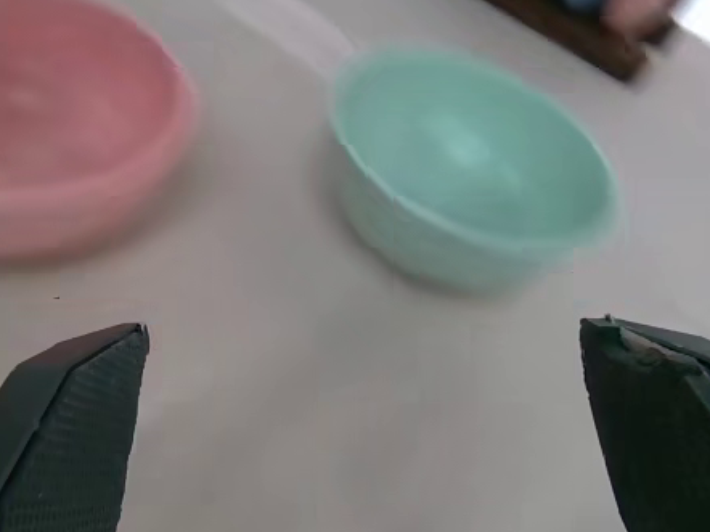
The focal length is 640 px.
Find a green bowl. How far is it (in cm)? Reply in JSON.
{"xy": [468, 184], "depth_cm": 33.5}
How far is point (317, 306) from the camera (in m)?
0.261
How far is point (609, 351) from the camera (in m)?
0.092
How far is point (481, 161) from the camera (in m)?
0.334
